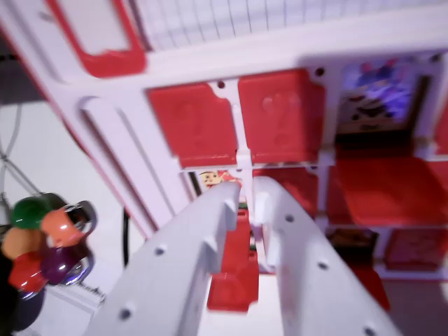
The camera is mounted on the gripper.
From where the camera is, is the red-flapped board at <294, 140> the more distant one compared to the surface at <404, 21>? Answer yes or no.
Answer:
yes
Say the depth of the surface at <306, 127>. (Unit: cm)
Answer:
8.7 centimeters
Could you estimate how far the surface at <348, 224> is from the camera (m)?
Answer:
0.114 meters
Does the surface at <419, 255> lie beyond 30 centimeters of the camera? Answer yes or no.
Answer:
no
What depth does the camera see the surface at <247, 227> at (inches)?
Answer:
4.7 inches
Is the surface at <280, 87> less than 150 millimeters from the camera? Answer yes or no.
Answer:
yes
